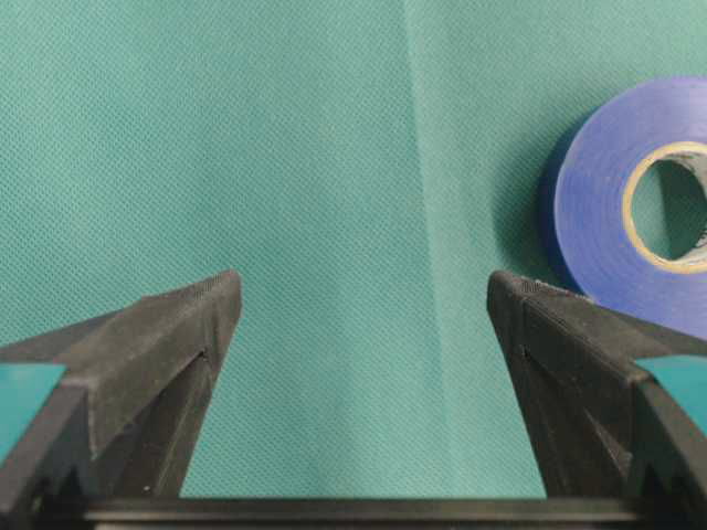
Looking through the camera, point column 634, row 289 is about 19.7 cm away.
Point column 268, row 329 and point column 547, row 275 sit about 8.6 cm from each other.
The camera sees point column 268, row 329 at a depth of 21.2 cm.
As far as I can tell, point column 284, row 287 is 21.2 cm from the camera.
Measured from the camera, point column 396, row 491 is 21.3 cm away.
The picture puts point column 298, row 478 at a depth of 21.2 cm.
